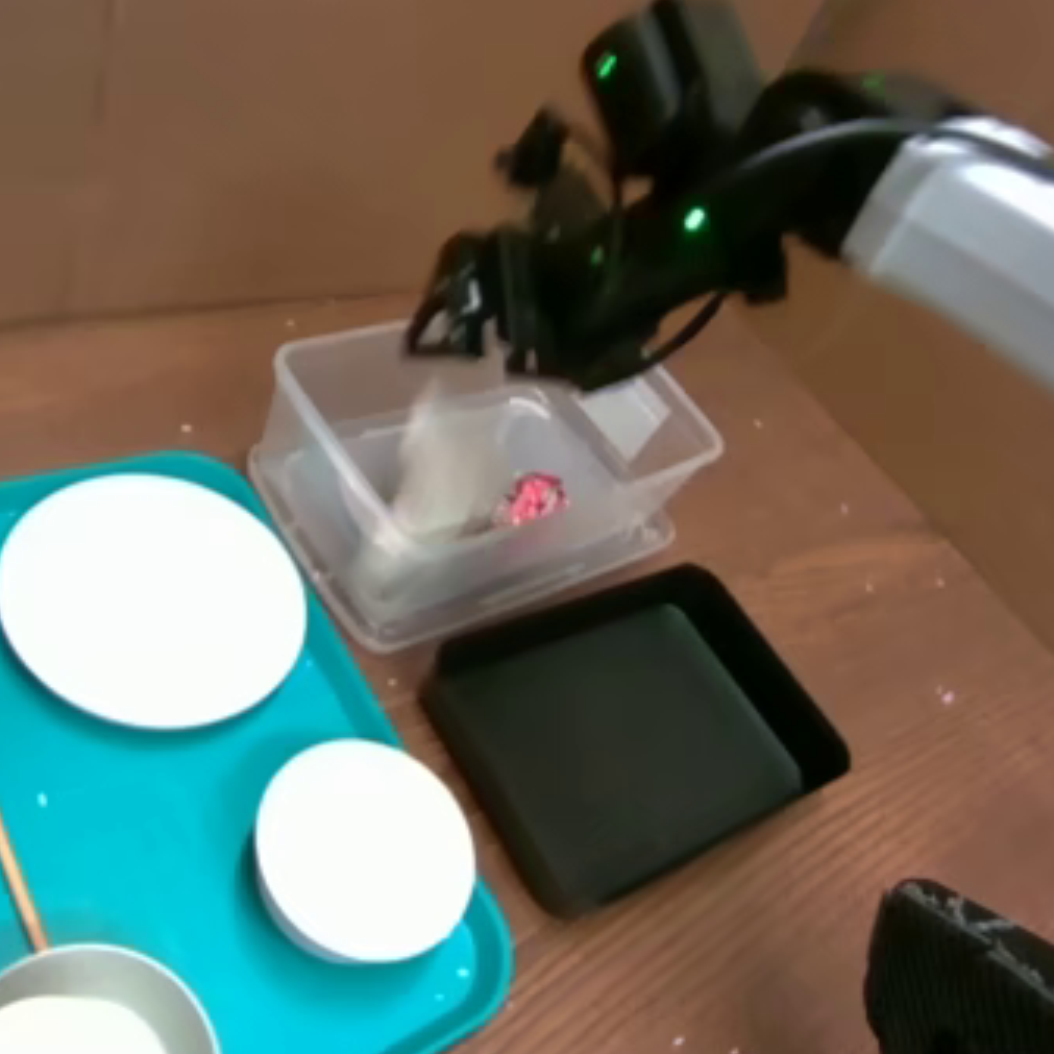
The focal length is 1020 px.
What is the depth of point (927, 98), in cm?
39.7
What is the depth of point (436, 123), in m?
0.785
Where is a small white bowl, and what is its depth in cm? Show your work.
Pixel: (361, 833)
Endpoints: (364, 742), (364, 961)
Size in pixels = 961 - 742 = 219 px
True size ≈ 11.5 cm
Distance = focal length × true size / size in pixels = 1020 × 11.5 / 219 = 53.6 cm
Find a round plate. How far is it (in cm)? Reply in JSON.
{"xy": [151, 605], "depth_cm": 62.8}
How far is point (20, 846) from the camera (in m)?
0.518
